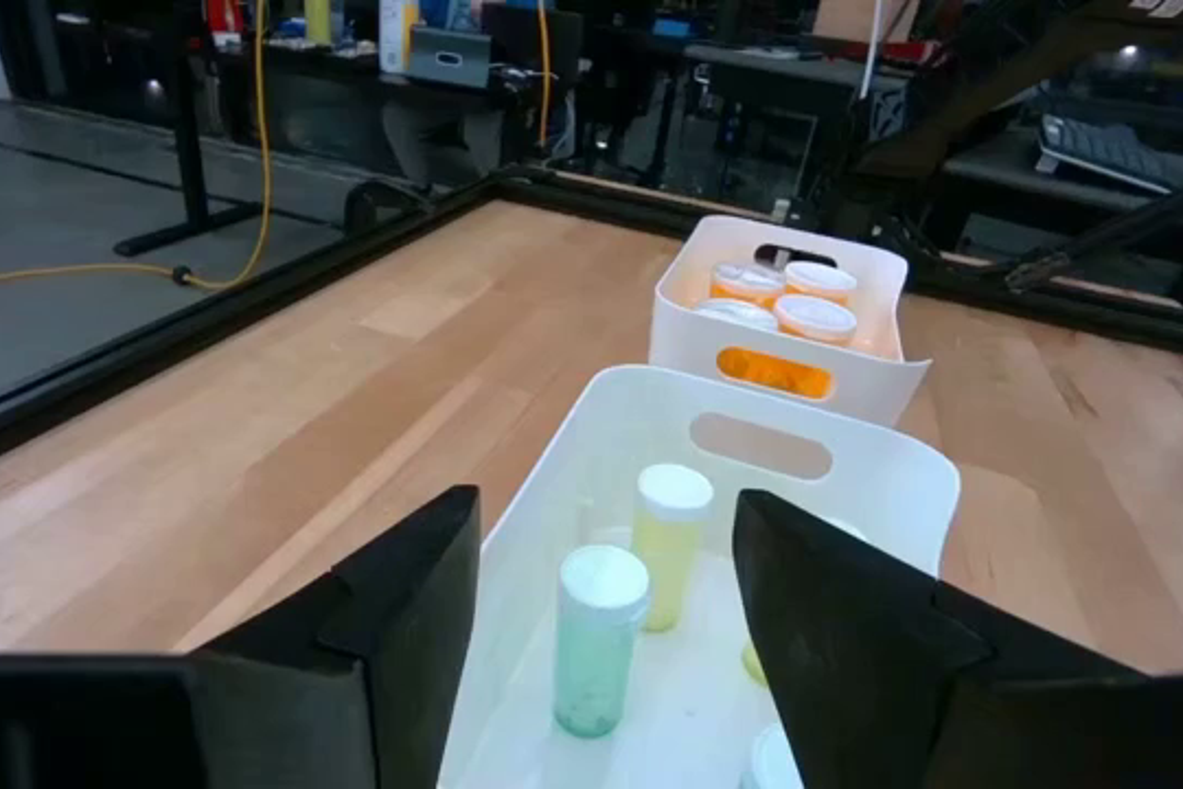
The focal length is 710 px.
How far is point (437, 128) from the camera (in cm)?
265.3
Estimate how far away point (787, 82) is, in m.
1.101
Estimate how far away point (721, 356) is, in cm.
36.0
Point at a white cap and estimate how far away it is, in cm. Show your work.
Position in the image: (675, 489)
Opposite edges: (640, 493), (713, 493)
Size in the image = 713 - 640 = 73 px
Physical size ≈ 2.5 cm
Depth = focal length · physical size / size in the image = 710 · 2.5 / 73 = 24.3 cm
